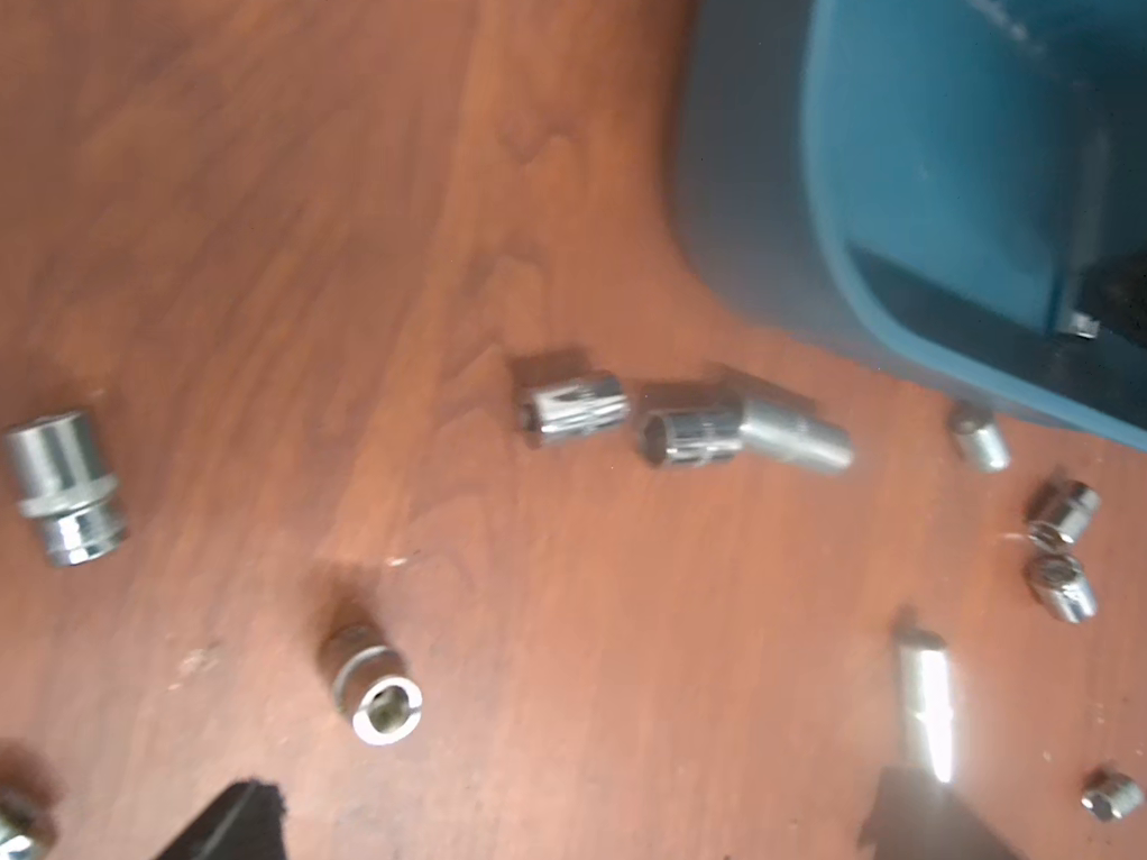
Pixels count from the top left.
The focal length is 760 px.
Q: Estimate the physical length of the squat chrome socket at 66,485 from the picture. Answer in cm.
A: 2.6 centimeters
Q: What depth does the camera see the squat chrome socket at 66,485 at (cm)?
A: 14.0 centimeters
